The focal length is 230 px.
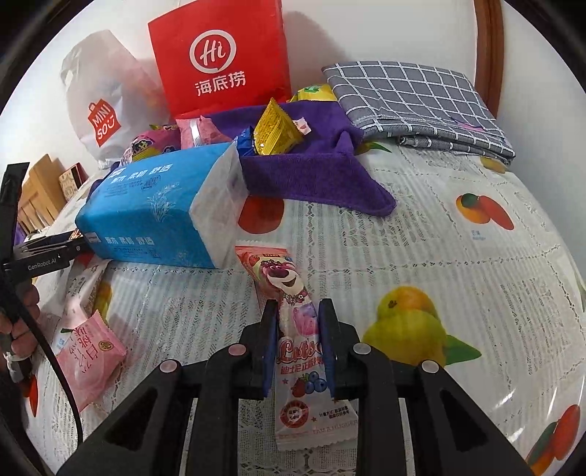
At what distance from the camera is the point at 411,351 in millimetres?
103

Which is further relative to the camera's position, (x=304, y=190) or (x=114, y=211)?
(x=304, y=190)

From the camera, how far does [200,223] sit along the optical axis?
4.97 inches

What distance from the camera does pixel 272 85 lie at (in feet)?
0.99

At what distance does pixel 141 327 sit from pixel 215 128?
0.22m

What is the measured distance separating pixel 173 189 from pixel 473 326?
0.21m

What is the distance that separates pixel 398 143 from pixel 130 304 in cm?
34.8

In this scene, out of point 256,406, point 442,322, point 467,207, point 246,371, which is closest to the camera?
point 246,371

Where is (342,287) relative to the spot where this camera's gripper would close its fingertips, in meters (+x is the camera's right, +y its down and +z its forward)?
(0.027, -0.013, 0.006)

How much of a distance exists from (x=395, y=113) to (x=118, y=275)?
38.1 centimetres

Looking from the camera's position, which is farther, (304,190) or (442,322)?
(304,190)

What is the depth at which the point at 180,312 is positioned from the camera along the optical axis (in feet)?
0.43

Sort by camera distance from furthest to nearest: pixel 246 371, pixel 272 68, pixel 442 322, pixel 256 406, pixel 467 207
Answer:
pixel 272 68, pixel 467 207, pixel 442 322, pixel 256 406, pixel 246 371

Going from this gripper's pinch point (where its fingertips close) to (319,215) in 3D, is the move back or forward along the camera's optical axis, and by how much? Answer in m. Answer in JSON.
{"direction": "forward", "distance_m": 0.050}

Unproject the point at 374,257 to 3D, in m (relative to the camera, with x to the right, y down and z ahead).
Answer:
(0.052, 0.006, 0.148)

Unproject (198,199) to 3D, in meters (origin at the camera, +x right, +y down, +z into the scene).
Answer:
(-0.059, -0.030, 0.123)

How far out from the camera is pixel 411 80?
298 mm

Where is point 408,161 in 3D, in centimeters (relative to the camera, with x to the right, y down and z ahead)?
(13.3, -10.5, 23.3)

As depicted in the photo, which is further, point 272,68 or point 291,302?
point 272,68

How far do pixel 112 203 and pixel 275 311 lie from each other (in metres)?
0.15

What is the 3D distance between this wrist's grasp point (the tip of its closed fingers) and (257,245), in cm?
4.7

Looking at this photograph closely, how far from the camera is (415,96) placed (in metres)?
0.29

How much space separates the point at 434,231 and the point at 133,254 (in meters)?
0.25

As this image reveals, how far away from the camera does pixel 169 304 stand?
13.5 cm

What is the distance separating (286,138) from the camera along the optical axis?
0.753 feet

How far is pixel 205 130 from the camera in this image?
21.8 centimetres

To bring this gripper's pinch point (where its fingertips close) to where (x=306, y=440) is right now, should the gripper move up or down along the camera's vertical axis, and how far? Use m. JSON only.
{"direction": "down", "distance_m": 0.049}
